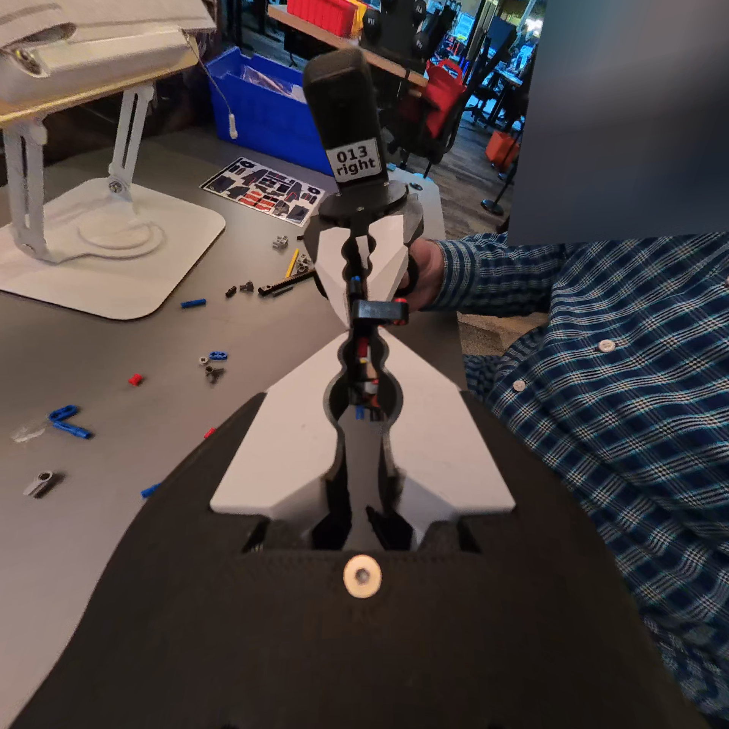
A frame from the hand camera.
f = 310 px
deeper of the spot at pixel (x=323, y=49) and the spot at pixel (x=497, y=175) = spot at pixel (x=497, y=175)
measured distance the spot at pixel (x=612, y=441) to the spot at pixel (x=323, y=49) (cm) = 203.3
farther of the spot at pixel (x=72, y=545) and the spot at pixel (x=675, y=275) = spot at pixel (x=675, y=275)
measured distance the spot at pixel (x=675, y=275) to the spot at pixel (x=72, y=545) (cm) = 45.2
